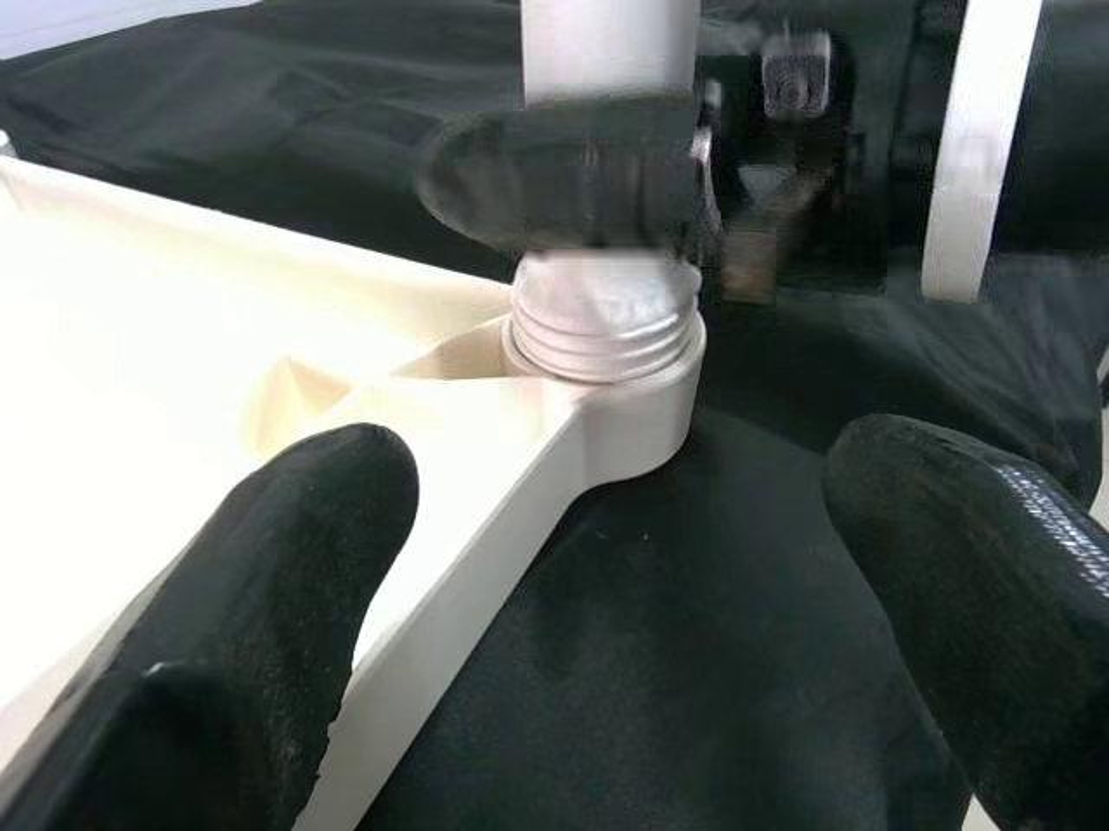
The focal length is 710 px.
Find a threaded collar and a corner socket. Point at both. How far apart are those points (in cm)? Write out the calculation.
Threaded collar: at (600, 329), depth ≈ 15.2 cm
Corner socket: at (635, 388), depth ≈ 16.1 cm
Offset in the image plane ≈ 1.5 cm
Depth offset = 16.1 - 15.2 = 0.9 cm
Total distance = √(offset in the image plane² + depth offset²) = √(1.5² + 0.9²) = 1.7 cm
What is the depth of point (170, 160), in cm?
30.5
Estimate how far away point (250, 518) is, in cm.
6.9
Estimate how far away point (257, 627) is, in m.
0.060
